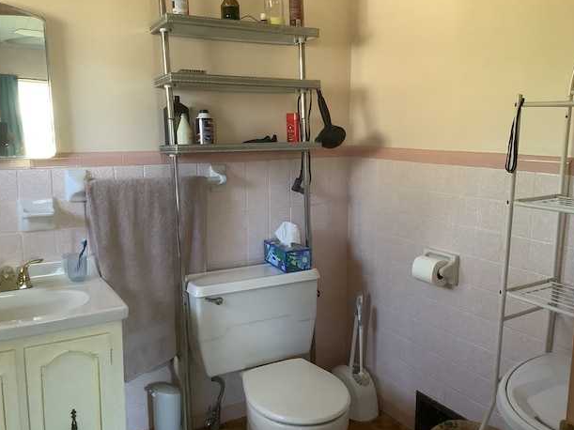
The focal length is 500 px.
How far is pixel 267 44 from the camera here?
7.30ft

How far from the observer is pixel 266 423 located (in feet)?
5.66

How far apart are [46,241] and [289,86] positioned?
1146 millimetres

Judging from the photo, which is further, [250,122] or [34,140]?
[250,122]

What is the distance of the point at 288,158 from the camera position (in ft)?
7.65

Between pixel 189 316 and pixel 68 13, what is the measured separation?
4.08ft

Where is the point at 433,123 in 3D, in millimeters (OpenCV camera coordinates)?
(598, -374, 2038)

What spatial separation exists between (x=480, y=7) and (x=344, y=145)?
89cm

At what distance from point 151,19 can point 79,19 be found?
0.27 metres

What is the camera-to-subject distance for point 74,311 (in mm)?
1538

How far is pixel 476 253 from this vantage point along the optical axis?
1.89m

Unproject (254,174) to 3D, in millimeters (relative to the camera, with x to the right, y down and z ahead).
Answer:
(-149, -185, 2260)

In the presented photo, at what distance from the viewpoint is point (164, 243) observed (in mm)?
2035

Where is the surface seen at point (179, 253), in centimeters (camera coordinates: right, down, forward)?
(-43, 16, 200)

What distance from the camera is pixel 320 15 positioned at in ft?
7.63

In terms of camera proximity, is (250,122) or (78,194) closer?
(78,194)

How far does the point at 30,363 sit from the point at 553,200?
1666 mm

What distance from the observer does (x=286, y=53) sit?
228cm

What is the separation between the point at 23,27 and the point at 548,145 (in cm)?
183

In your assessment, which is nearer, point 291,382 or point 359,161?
point 291,382

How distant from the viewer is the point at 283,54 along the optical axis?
2.27 m
